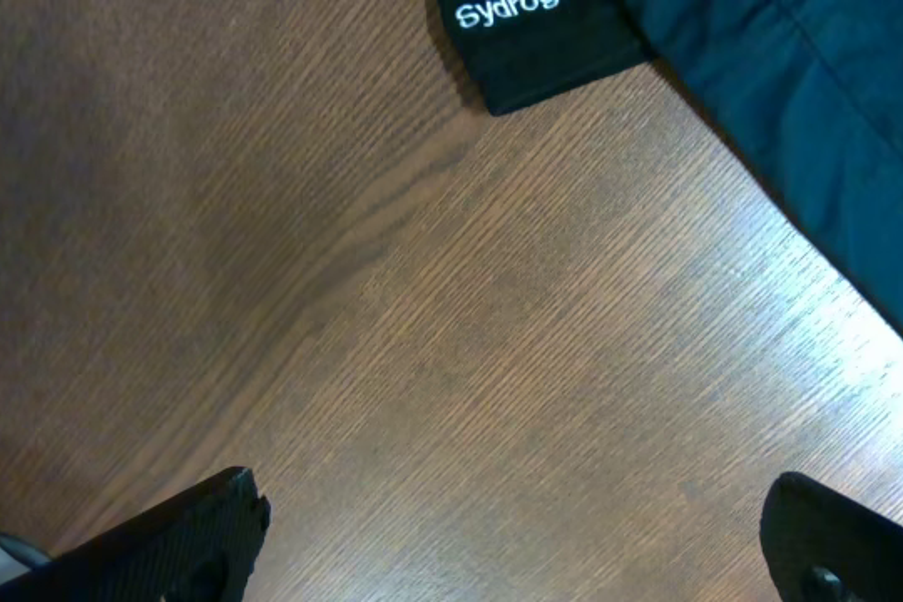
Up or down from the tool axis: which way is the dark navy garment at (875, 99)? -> up
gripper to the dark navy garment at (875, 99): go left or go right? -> right
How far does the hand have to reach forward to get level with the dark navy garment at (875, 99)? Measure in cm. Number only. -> 15.6
